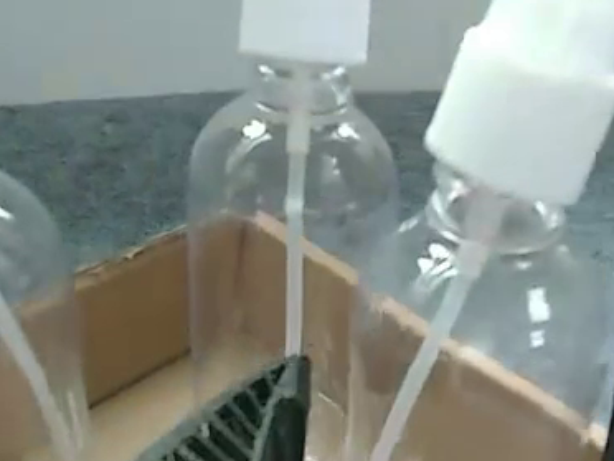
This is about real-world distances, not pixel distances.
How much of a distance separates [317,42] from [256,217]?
1.36 inches

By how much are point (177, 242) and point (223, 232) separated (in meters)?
0.056

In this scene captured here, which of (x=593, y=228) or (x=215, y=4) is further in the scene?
(x=215, y=4)

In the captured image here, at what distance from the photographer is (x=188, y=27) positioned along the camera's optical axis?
0.326 meters

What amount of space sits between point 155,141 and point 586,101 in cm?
25.3

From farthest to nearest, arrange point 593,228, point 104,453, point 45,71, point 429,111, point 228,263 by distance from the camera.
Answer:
point 429,111 > point 45,71 > point 593,228 > point 104,453 > point 228,263

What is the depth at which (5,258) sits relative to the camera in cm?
11.1

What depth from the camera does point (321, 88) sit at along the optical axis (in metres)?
0.128

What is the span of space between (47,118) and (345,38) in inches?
9.24

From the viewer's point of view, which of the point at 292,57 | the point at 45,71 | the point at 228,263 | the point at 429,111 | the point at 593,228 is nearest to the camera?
the point at 292,57

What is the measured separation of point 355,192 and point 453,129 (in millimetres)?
50

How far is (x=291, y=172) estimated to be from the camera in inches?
5.32

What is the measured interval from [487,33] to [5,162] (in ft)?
0.828

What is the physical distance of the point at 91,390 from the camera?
0.631 ft

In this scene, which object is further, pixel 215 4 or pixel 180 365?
pixel 215 4

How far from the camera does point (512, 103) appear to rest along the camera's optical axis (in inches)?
3.37

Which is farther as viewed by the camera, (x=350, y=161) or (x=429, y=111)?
(x=429, y=111)

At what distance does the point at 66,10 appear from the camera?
0.308m

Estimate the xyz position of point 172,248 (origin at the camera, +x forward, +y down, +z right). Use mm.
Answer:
(193, 5, -34)

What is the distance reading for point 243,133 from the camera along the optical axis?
134 mm

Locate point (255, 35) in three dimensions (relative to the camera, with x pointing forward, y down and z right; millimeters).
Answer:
(126, -33, -9)

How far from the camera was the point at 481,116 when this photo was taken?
8.8cm

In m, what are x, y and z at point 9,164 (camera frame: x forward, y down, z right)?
(0.298, -0.025, -0.113)
